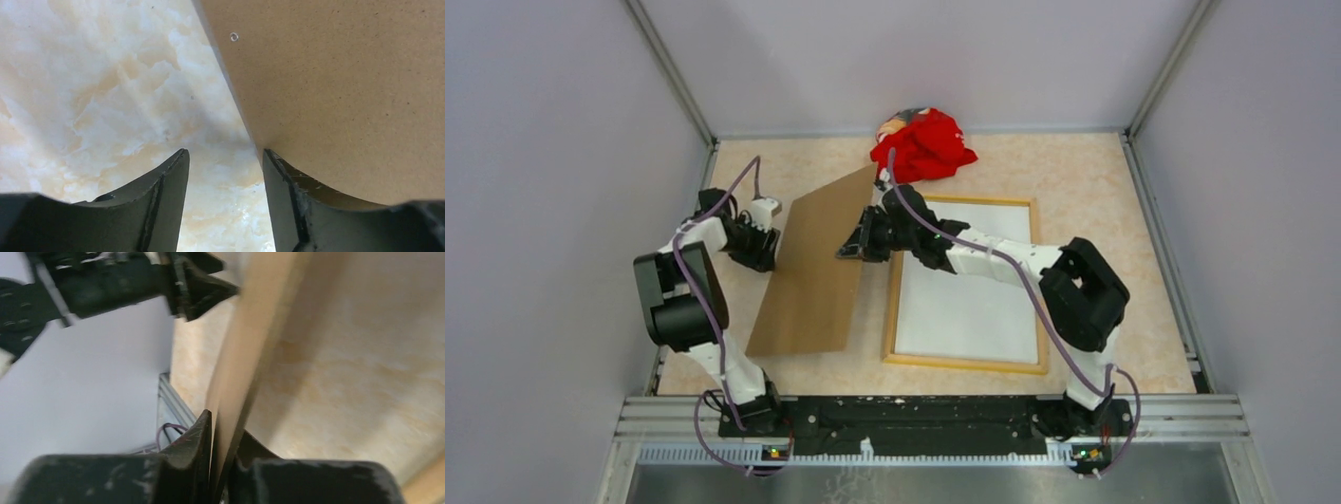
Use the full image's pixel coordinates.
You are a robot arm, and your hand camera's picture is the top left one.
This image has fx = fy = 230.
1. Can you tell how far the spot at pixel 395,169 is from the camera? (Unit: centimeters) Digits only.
16.1
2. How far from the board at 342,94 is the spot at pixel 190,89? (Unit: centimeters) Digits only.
9.4
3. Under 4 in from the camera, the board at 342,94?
no
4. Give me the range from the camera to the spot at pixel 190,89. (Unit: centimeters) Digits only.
13.9
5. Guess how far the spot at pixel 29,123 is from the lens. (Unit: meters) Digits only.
0.144
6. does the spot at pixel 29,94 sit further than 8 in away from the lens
no
